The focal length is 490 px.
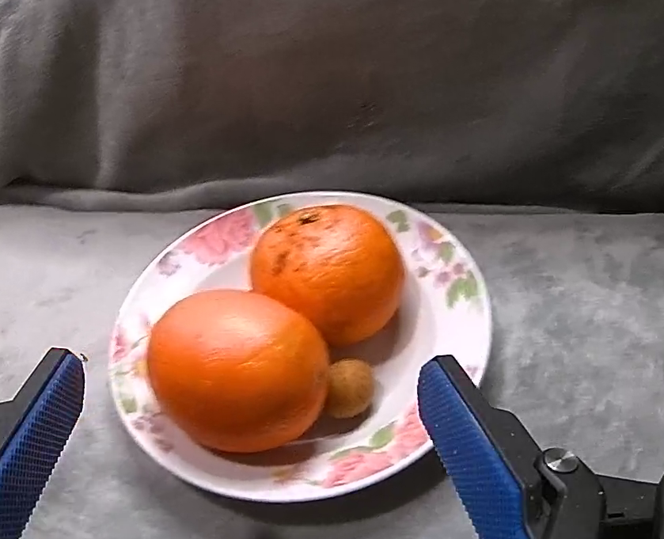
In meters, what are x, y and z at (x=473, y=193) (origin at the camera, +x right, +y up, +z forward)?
(0.094, 0.048, 0.311)

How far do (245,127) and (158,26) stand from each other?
87mm

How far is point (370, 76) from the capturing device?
0.268m

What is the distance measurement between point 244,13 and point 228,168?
0.119 m

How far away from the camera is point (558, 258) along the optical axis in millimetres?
268

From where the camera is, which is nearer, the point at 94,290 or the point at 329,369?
the point at 329,369

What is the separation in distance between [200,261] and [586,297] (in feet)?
0.719

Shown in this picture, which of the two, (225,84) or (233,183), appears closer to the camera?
(225,84)

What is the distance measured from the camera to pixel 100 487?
0.635 feet

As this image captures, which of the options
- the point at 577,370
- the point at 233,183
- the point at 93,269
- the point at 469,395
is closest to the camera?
the point at 469,395

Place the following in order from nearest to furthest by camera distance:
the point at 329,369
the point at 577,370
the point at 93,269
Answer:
the point at 329,369 → the point at 577,370 → the point at 93,269

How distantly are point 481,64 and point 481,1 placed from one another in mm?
37

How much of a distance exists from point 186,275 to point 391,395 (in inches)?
5.10

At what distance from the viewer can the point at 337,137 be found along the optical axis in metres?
0.307

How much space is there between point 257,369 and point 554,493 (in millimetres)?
114

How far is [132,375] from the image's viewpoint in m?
0.212

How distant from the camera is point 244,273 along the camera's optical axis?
0.274 metres

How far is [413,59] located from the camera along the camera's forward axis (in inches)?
10.07

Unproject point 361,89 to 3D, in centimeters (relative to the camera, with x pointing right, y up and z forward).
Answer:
(2.0, 10.6, 27.7)

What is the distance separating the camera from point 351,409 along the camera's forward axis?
0.201 metres

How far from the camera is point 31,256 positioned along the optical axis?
0.324 m

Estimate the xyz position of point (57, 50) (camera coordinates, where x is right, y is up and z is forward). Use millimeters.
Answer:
(-185, 151, 272)

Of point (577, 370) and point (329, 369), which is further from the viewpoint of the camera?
point (577, 370)
